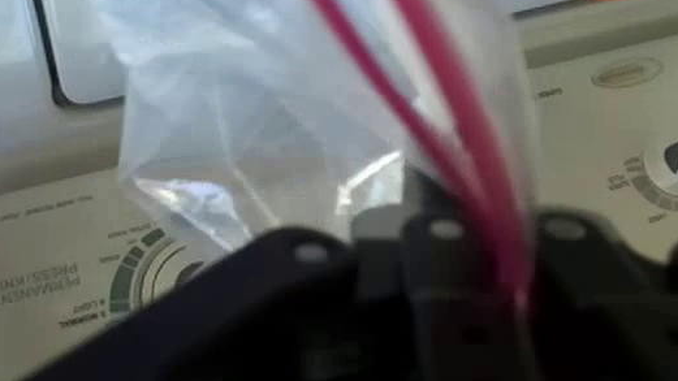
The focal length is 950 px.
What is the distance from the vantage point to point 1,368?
46.5cm

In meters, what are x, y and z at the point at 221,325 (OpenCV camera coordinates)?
(-0.013, 0.015, 0.106)

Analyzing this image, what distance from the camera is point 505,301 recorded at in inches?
4.24

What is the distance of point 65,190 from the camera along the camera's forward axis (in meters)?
0.51

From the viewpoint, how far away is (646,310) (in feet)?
0.35

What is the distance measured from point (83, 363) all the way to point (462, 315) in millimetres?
40

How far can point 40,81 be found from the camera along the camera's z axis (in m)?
0.51

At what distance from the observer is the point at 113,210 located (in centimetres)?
51.0

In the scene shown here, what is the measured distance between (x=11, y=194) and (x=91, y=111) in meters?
0.07

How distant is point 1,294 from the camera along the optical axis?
0.48 meters

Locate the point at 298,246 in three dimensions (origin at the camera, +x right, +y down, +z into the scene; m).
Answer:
(-0.005, 0.007, 0.122)

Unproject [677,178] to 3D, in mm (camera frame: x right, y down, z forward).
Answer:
(201, -8, 588)

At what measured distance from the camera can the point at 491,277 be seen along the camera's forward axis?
0.394ft

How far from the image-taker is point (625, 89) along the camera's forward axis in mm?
604
